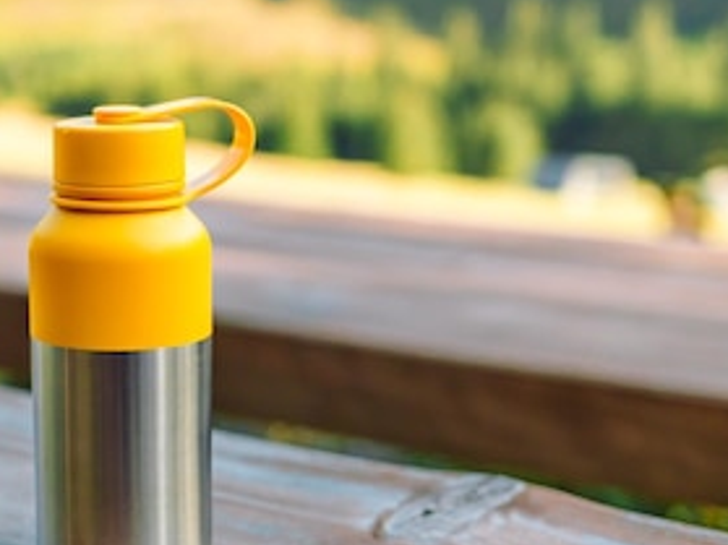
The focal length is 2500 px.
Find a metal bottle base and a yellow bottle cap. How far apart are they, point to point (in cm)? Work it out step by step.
Metal bottle base: at (123, 465), depth ≈ 101.1 cm
Yellow bottle cap: at (139, 157), depth ≈ 98.8 cm
Difference across the image ≈ 12.3 cm
Depth difference = 101.1 − 98.8 = 2.3 cm
Straight-line distance = √(difference across the image² + depth difference²) = √(12.3² + 2.3²) = 12.5 cm
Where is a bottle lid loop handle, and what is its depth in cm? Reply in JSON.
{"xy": [189, 105], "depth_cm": 100.2}
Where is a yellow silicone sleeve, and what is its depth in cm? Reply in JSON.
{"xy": [121, 280], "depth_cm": 99.4}
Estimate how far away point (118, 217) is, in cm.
99.7
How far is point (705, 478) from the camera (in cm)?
141.5
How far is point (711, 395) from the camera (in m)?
1.41
